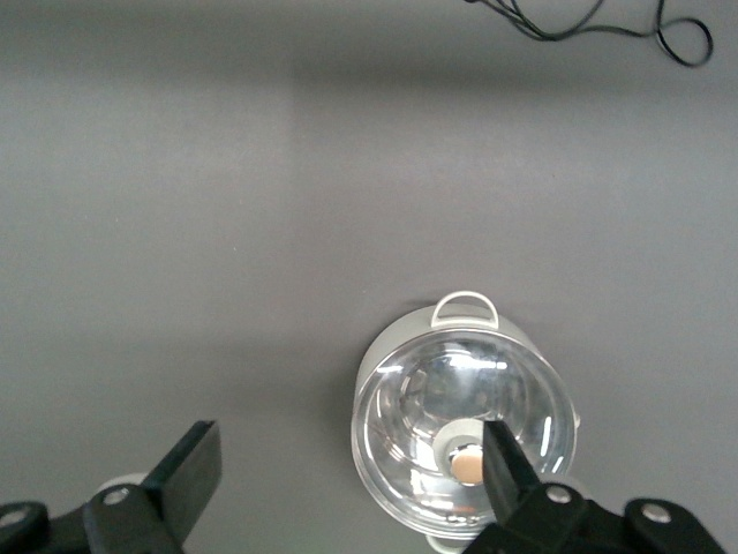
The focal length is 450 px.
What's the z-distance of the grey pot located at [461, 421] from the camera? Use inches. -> ~17 inches.
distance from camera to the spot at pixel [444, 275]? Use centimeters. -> ~59 centimeters.
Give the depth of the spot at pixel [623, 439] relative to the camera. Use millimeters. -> ~608 millimeters.
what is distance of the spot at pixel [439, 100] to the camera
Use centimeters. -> ~56 centimeters.
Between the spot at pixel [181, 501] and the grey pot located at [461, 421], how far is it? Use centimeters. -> ~36 centimeters.
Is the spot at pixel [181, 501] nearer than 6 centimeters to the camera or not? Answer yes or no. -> No.
